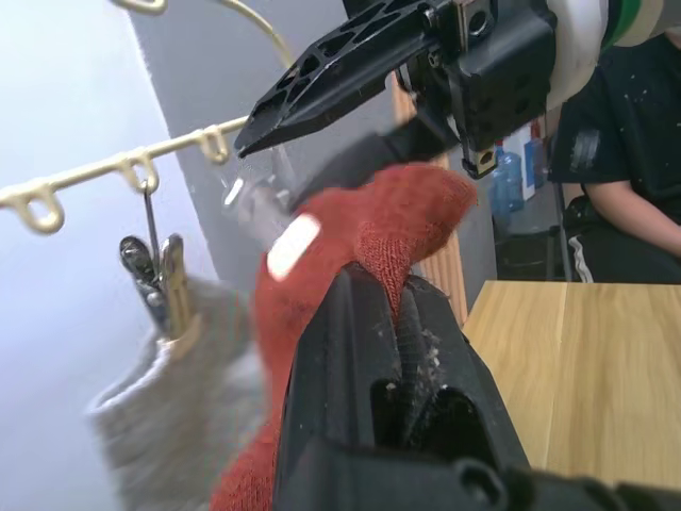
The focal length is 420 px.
Seen from the camera, of the spot at pixel (422, 296) and the sock located at (351, 245) the further one is the sock located at (351, 245).
The nearer to the camera, of the spot at pixel (638, 379) and the spot at pixel (360, 73), is the spot at pixel (360, 73).
By my estimate, the spot at pixel (331, 204) is 11.2 centimeters from the camera.
Relative to the camera, the spot at pixel (623, 289) sits at a depth of 46.5 centimeters.
Weighing the spot at pixel (311, 230) against the spot at pixel (433, 443) for camera distance, the nearer is the spot at pixel (433, 443).
The spot at pixel (638, 379) and the sock located at (351, 245) sit about 36.7 centimeters from each other.
